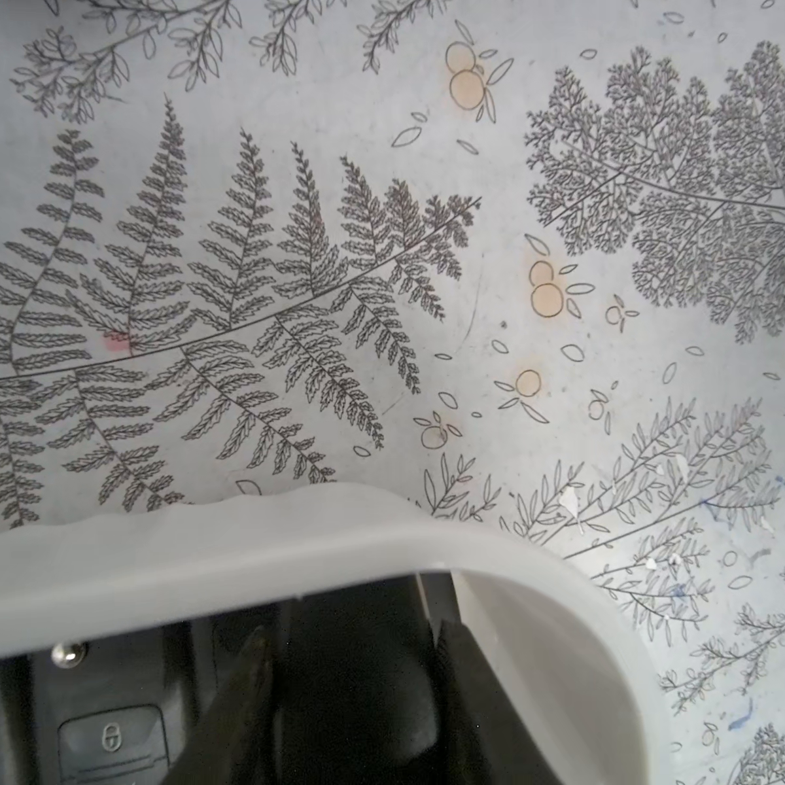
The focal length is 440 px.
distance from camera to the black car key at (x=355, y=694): 7.2 cm
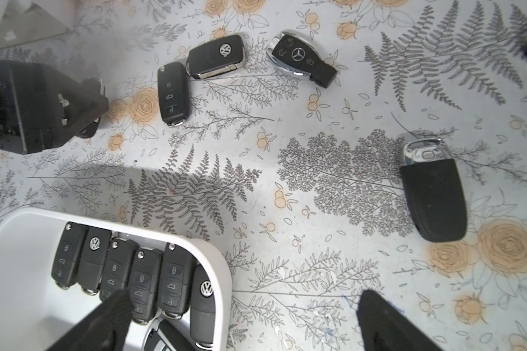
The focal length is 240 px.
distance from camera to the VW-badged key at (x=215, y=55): 25.5 cm
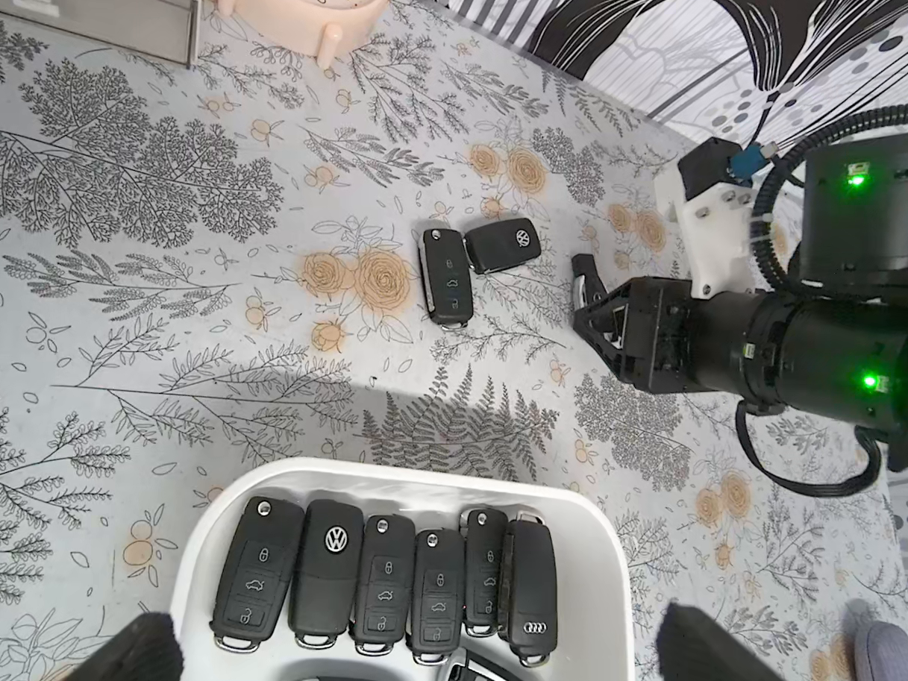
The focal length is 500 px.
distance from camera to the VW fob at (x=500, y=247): 37.7 cm
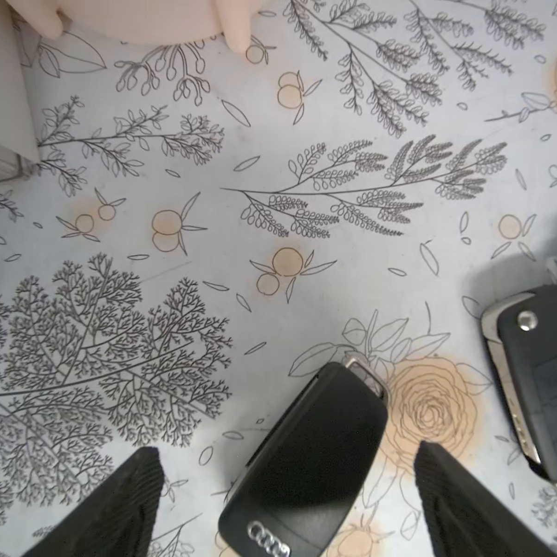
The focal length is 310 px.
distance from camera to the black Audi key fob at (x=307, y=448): 9.8 cm
